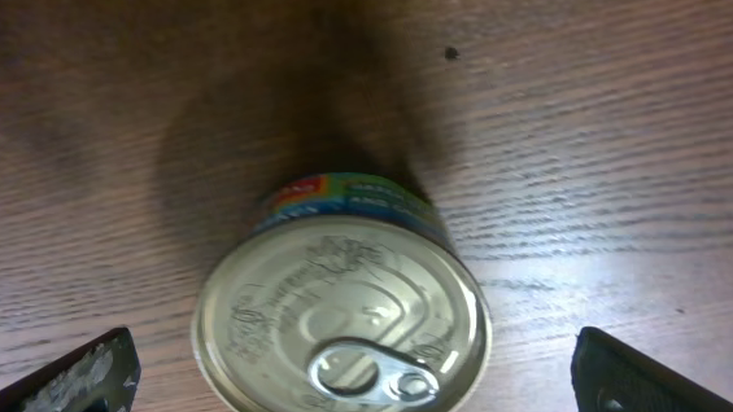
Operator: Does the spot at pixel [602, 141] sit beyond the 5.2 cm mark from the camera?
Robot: Yep.
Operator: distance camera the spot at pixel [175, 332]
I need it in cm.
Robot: 14.9 cm.
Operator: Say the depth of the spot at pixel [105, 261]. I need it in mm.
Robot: 136 mm.
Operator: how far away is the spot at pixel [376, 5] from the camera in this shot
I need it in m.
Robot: 0.106 m.
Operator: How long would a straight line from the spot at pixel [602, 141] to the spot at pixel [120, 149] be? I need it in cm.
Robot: 14.1 cm.
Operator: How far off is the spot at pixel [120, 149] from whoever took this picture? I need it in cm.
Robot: 12.0 cm.
